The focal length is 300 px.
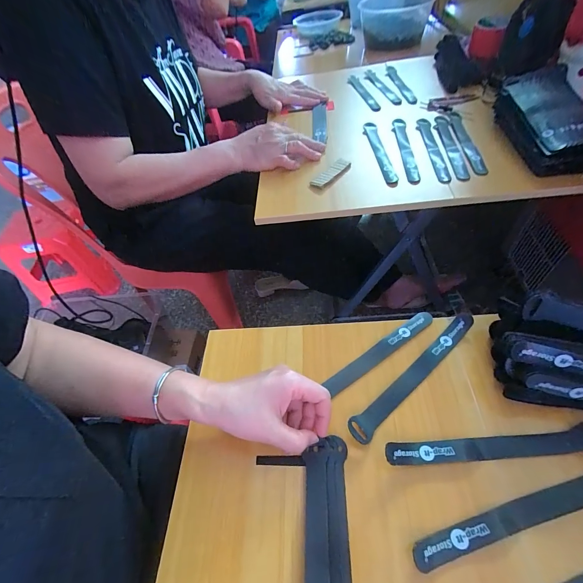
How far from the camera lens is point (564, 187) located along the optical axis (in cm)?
48.2

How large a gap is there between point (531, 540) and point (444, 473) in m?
0.072

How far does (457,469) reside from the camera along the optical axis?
0.867 ft

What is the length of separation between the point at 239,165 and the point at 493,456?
1.835 feet

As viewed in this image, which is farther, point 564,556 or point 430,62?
point 430,62

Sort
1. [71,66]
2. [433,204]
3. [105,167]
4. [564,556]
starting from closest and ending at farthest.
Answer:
[564,556] → [433,204] → [105,167] → [71,66]

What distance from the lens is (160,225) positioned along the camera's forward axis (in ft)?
2.202

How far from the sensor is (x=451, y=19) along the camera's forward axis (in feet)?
6.888

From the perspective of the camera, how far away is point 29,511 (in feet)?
0.504

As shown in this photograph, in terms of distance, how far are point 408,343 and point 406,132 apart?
0.501 metres

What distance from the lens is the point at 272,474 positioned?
278 mm

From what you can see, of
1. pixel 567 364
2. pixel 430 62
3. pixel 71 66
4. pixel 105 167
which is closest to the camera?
pixel 567 364

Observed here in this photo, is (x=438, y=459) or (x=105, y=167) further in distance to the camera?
(x=105, y=167)

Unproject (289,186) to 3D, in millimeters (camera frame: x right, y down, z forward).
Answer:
(-4, -179, 538)

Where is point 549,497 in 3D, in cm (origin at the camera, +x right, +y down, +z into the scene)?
(22.1, 17.6, 24.5)

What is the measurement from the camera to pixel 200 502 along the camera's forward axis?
0.894 ft

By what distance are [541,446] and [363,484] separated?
0.559 feet

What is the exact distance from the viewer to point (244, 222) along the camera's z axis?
70.7cm

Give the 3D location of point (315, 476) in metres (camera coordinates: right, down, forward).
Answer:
(0.022, 0.174, 0.271)

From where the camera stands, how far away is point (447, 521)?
239 millimetres

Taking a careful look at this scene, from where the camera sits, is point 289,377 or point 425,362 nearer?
point 289,377

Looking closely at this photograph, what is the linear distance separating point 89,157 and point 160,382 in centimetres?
45.8

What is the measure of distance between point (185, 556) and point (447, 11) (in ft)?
9.440
